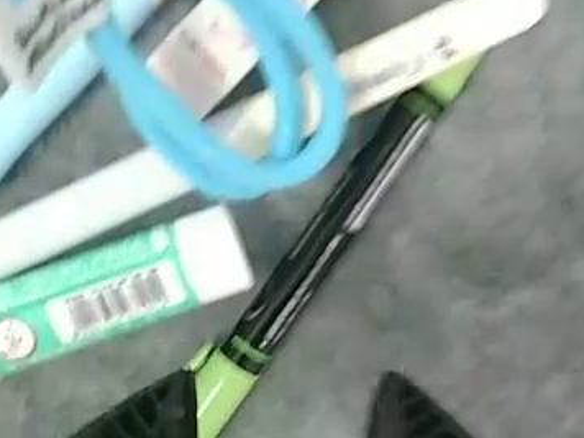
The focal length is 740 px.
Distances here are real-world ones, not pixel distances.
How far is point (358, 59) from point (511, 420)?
0.319 ft

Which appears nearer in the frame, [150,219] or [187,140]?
[187,140]

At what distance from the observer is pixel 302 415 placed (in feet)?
0.59

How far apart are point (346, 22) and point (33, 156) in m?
0.07

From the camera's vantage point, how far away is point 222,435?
180 mm

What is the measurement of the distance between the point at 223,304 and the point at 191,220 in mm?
26

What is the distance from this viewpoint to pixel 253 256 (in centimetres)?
17.2

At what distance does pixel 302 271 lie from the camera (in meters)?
0.17

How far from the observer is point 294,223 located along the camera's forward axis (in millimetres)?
171

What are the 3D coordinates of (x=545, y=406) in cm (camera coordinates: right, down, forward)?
(6.4, 4.7, 18.6)

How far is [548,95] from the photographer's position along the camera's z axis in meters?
0.17

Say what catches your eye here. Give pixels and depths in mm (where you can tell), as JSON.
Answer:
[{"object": "glue stick", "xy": [58, 315], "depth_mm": 154}, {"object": "white pen", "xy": [145, 182], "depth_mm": 161}, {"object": "light blue pen", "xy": [51, 94]}, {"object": "green-and-black pen", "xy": [328, 240], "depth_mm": 168}]

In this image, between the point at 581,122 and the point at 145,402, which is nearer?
the point at 145,402

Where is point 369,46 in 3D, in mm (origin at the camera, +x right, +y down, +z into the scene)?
(16, -36, 160)

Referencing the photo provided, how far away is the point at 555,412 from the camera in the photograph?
18.6 centimetres

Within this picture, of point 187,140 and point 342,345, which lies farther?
point 342,345

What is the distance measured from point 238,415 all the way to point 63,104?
84 mm

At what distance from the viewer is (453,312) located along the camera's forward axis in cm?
17.9
